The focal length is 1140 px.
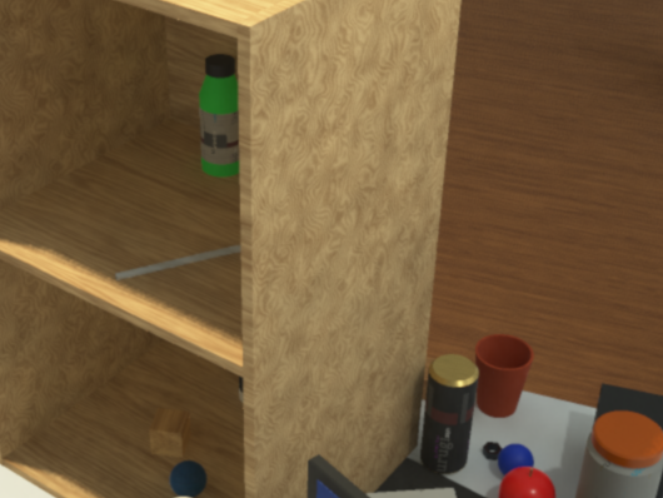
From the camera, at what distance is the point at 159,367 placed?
1.386 metres

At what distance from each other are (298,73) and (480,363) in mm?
580

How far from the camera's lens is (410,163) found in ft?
3.394

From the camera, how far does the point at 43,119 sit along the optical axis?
3.691 ft

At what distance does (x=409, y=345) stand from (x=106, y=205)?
340 millimetres

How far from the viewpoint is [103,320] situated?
1.315 metres

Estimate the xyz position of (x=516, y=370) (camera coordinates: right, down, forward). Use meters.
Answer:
(0.210, 0.139, 1.293)

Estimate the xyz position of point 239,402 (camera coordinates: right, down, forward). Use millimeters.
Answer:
(-108, 181, 1337)

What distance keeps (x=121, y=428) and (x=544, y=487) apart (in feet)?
1.563

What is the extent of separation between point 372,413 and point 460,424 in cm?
11.8

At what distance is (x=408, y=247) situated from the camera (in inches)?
43.00

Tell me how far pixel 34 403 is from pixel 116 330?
135 mm

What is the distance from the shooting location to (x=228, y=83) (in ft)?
3.732

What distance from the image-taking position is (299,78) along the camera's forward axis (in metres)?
0.830

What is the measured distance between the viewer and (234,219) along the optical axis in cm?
111.6

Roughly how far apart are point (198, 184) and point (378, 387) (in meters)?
0.278

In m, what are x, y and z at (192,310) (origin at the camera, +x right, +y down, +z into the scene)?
(-0.121, 0.054, 0.988)

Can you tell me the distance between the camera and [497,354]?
135.6 cm
